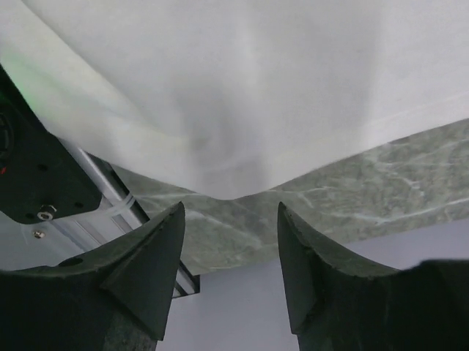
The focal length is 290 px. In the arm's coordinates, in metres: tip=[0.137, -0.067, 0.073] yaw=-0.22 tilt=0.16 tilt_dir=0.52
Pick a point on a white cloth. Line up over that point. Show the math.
White cloth: at (222, 99)
Spot straight below the gripper: (222, 133)
Error right in the picture ≈ 0.001 m
Error up in the picture ≈ 0.026 m
Picture right, in the arm's axes = (cos(yaw), sin(yaw)) = (cos(-0.22), sin(-0.22)) = (0.976, -0.218)
Picture up, in the arm's axes = (-sin(yaw), cos(yaw)) = (0.218, 0.976)
Move = error right × picture right + error up × picture up = 0.001 × (0.976, -0.218) + 0.026 × (0.218, 0.976) = (0.007, 0.025) m
Target = tip + move = (0.137, -0.067) + (0.007, 0.025) = (0.144, -0.042) m
Distance to move = √(0.007² + 0.025²) = 0.026 m
Already lined up (within 0.02 m)? 0.026 ≥ 0.02, so no
